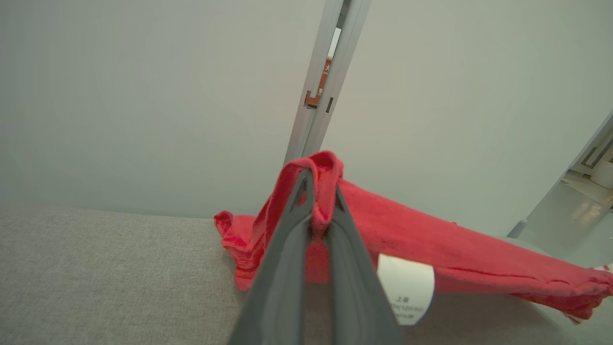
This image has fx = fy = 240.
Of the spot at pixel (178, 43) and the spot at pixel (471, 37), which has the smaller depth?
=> spot at pixel (178, 43)
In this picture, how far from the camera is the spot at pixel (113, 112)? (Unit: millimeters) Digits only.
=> 436
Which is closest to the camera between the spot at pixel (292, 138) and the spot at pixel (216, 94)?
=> spot at pixel (216, 94)
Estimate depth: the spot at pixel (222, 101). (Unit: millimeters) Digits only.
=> 467
